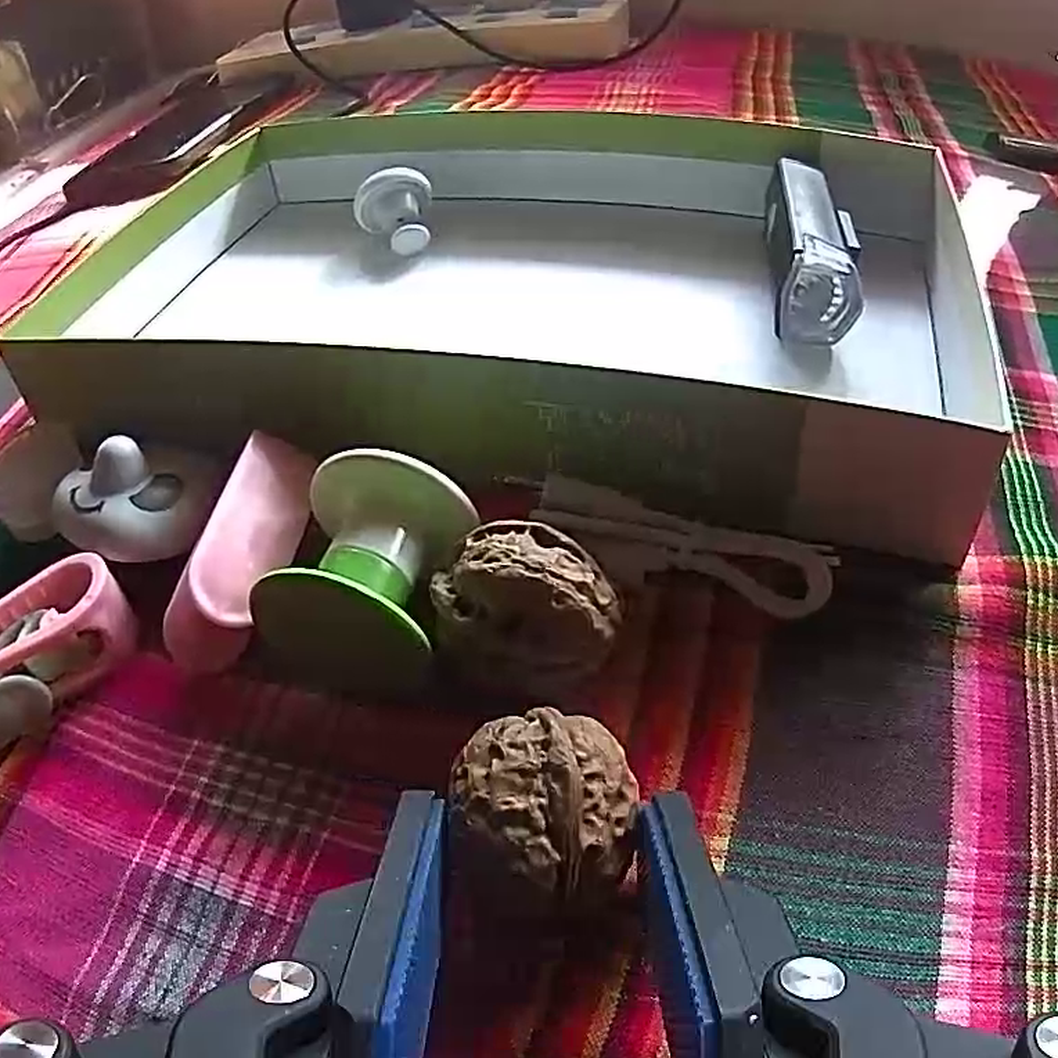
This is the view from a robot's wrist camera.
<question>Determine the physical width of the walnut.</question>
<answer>0.030 m</answer>
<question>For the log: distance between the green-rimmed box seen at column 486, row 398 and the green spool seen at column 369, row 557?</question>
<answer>0.041 m</answer>
